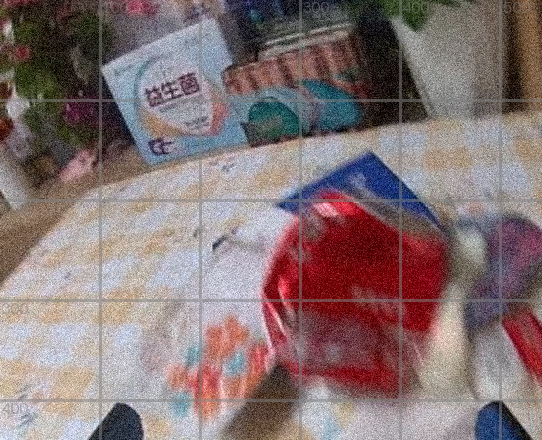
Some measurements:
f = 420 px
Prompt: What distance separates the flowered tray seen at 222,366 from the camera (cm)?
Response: 22.9 cm

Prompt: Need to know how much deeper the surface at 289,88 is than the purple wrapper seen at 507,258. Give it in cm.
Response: 33.9 cm

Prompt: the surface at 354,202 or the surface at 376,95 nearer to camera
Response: the surface at 354,202

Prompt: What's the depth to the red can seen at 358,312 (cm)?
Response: 20.2 cm

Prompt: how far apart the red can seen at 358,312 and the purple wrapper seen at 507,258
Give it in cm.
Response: 11.5 cm

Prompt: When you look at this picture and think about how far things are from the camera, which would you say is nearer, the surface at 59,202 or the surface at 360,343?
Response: the surface at 360,343

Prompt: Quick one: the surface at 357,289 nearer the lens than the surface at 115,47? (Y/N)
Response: Y

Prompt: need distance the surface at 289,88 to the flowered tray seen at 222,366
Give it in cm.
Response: 44.3 cm

